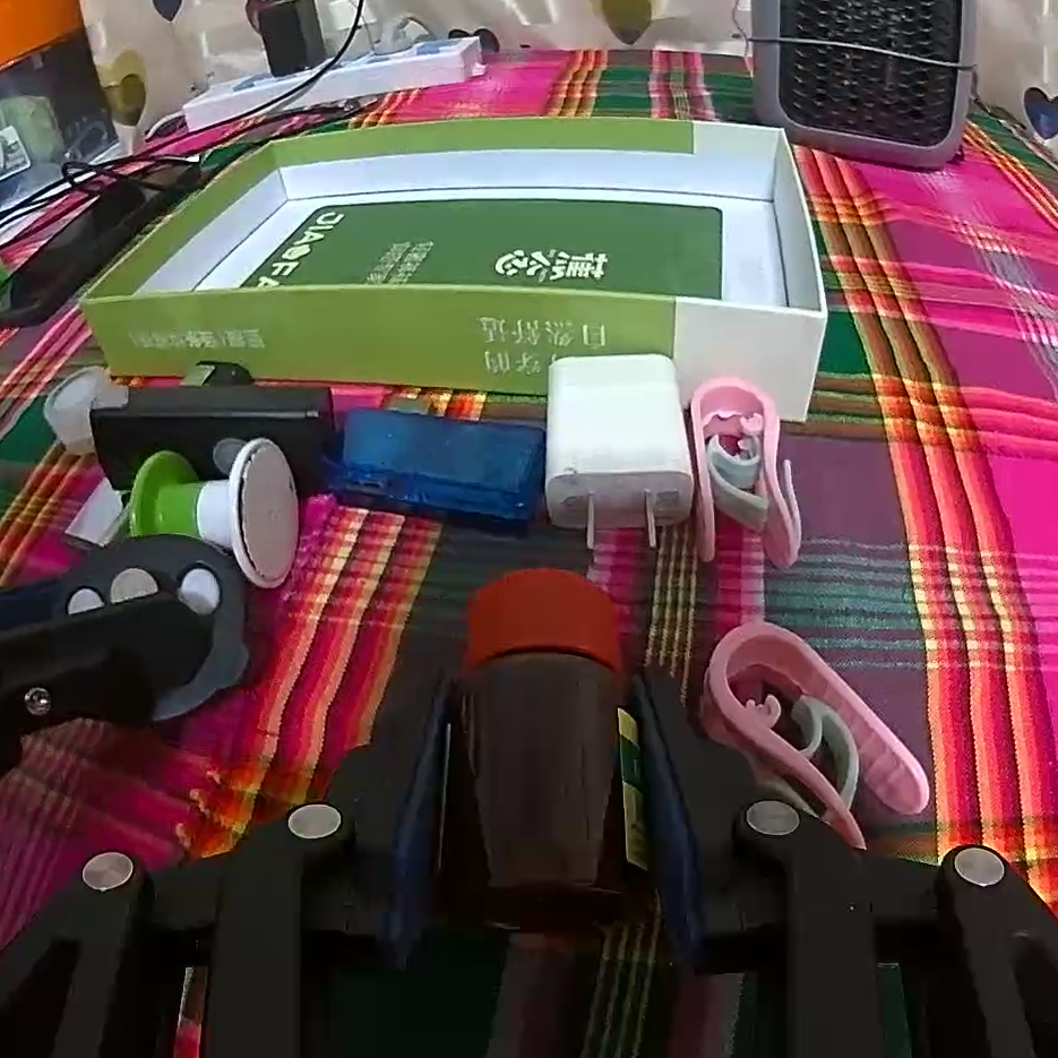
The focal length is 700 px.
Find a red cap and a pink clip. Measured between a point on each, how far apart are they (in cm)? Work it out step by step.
Red cap: pixel (541, 609), depth ≈ 11.3 cm
Pink clip: pixel (755, 654), depth ≈ 12.0 cm
Offset in the image plane ≈ 4.0 cm
Depth offset = 12.0 - 11.3 = 0.7 cm
Straight-line distance = √(offset in the image plane² + depth offset²) = √(4.0² + 0.7²) = 4.1 cm
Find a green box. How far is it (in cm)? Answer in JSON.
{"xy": [472, 256], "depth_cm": 24.7}
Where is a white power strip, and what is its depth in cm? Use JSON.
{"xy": [435, 62], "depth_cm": 43.9}
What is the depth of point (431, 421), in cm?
16.8
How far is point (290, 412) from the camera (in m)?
0.159
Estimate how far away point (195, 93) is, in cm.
55.7
